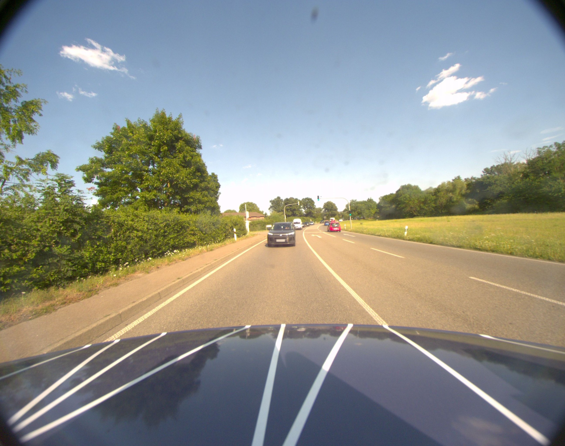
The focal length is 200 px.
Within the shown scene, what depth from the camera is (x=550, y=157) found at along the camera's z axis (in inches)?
1407

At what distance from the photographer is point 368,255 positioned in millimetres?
9506

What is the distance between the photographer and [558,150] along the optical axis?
3612cm

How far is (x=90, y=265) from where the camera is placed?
559 centimetres

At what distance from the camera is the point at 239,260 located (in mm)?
9185

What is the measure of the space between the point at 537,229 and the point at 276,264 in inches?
700

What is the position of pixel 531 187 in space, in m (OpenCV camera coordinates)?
(49.61, -7.53, 39.75)

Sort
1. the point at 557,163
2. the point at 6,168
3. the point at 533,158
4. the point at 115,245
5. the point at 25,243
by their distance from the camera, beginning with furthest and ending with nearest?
the point at 533,158 → the point at 557,163 → the point at 6,168 → the point at 115,245 → the point at 25,243

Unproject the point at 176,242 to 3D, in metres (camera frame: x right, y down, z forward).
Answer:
(-5.40, 0.87, 10.00)

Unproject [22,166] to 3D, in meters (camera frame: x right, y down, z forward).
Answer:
(-9.64, -2.15, 7.32)

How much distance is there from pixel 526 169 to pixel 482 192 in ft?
57.2

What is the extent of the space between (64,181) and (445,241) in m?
16.8

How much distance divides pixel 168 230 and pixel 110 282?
15.4 feet

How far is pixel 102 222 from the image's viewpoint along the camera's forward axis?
631 centimetres

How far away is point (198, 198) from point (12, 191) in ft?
27.7

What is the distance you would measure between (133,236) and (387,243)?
14.5 meters

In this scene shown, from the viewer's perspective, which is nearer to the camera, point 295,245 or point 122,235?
point 122,235

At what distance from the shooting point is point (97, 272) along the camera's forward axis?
5515 millimetres

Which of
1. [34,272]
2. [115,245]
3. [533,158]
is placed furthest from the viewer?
[533,158]

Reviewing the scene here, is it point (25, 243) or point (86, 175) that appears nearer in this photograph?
point (25, 243)

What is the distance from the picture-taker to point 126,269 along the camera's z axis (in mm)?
6866

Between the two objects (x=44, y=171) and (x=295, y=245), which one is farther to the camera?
(x=295, y=245)

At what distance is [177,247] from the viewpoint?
1002 cm
